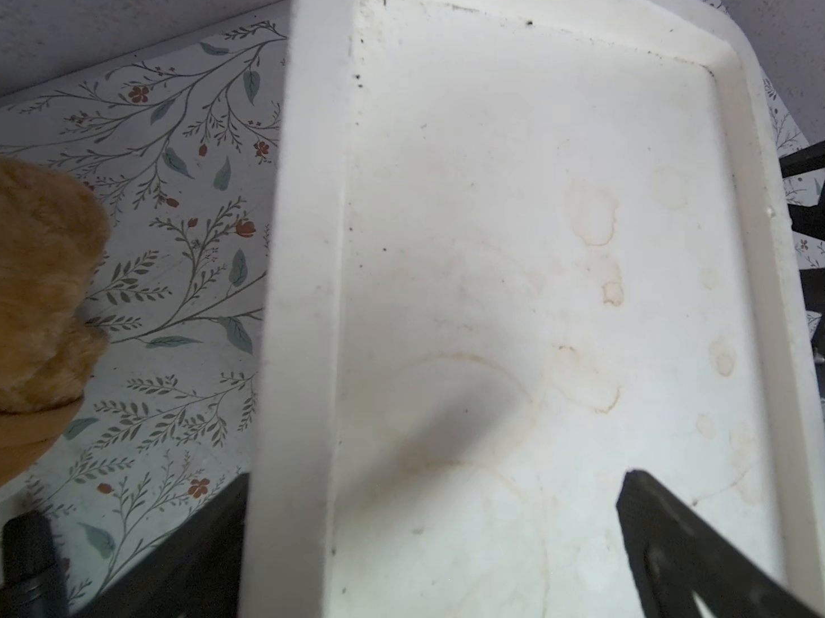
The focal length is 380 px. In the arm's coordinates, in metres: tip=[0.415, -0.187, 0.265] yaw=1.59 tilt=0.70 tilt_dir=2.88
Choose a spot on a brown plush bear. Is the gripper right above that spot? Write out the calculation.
Brown plush bear: at (24, 225)
Spot straight below the gripper: (453, 484)
Error right in the picture ≈ -0.201 m
Error up in the picture ≈ 0.096 m
Picture right, in the arm's axes = (cos(yaw), sin(yaw)) = (cos(1.59), sin(1.59)) = (-0.019, 1.000)
Picture up, in the arm's axes = (-sin(yaw), cos(yaw)) = (-1.000, -0.019)
Move = error right × picture right + error up × picture up = -0.201 × (-0.019, 1.000) + 0.096 × (-1.000, -0.019) = (-0.092, -0.203) m
New position = tip + move = (0.415, -0.187) + (-0.092, -0.203) = (0.323, -0.390) m
Distance to move = √((-0.092)² + (-0.203)²) = 0.223 m
Lined up (within 0.02 m)? 0.223 ≥ 0.02, so no
